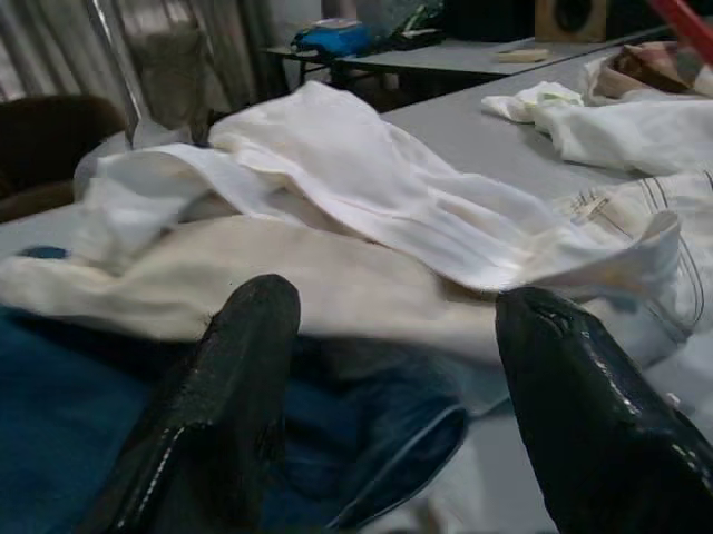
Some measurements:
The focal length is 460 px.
Give me the range from the camera to the spot at pixel [243, 158]. Report lengths in cm.
26.5 cm
For this image, determine the depth of the spot at pixel [554, 18]. Report lengths in cm.
115.4 cm
From where this photo was taken, how far away is the spot at pixel [695, 408] (cm)?
23.7 cm
What distance is there between the spot at pixel [265, 127] and the spot at pixel [238, 355] (cm)?
27.7 cm
What's the range from the camera to the spot at pixel [238, 355] (cm)?
6.7 cm
From where this photo was taken, how far away is the spot at pixel [529, 116] (cm)?
65.2 cm
